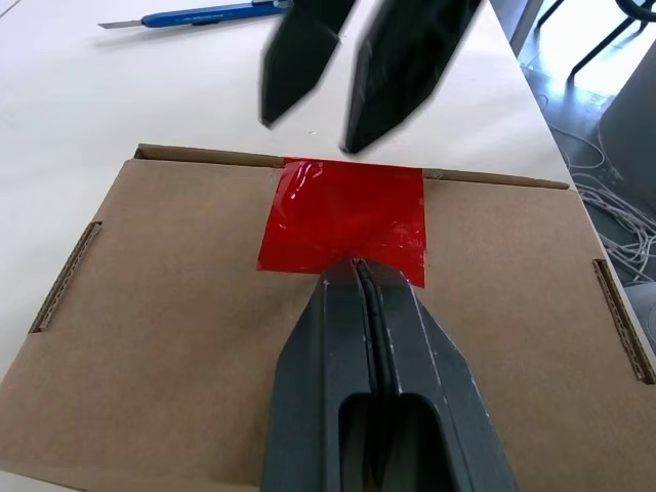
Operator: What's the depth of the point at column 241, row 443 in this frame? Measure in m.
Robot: around 0.079 m
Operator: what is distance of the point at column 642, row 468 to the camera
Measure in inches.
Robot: around 3.0 in
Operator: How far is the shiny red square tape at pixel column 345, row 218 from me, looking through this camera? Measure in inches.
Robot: around 4.6 in
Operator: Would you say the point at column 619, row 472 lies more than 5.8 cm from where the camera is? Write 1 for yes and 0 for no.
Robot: 1
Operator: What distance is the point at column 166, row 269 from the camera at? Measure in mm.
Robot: around 105 mm
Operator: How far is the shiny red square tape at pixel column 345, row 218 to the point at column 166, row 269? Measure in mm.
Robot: around 50 mm
